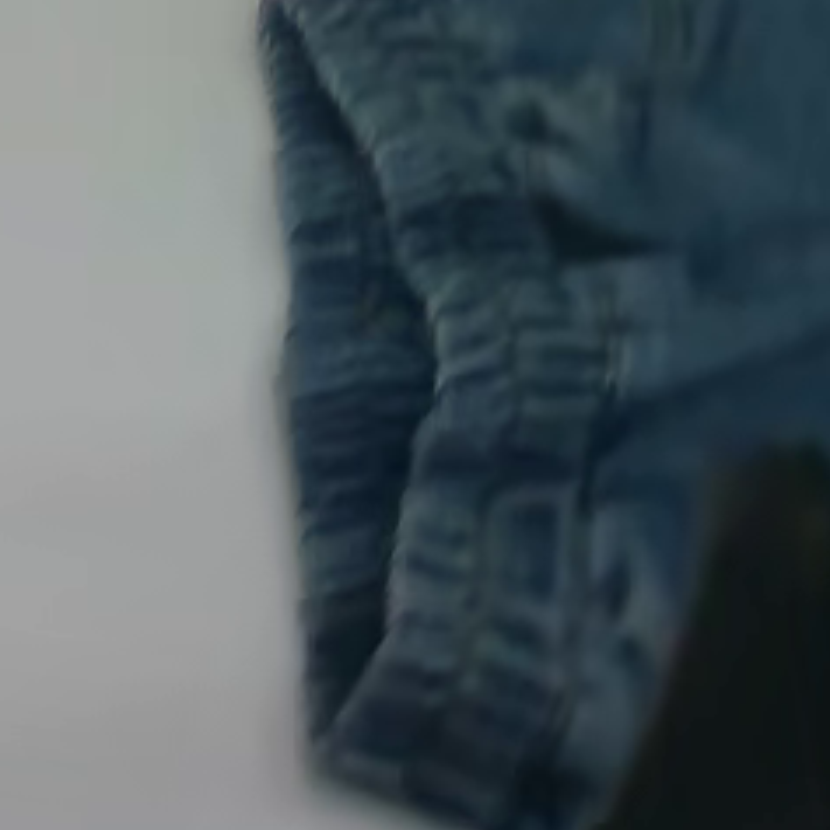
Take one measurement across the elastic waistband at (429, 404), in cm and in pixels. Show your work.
Physical size ≈ 7.2 cm
Edges: (289, 414), (604, 393)
Apparent size = sqrt((604 - 289)^2 + (414 - 393)^2) = 316 px
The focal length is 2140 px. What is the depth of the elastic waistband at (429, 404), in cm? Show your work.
Depth = focal length * physical size / apparent size = 2140 * 7.2 / 316 = 48.8 cm
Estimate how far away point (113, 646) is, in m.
0.460
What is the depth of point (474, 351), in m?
0.491
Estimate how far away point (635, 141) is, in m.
0.546
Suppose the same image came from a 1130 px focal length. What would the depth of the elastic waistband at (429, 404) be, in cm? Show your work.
Depth = focal length * physical size / apparent size = 1130 * 7.2 / 316 = 25.7 cm
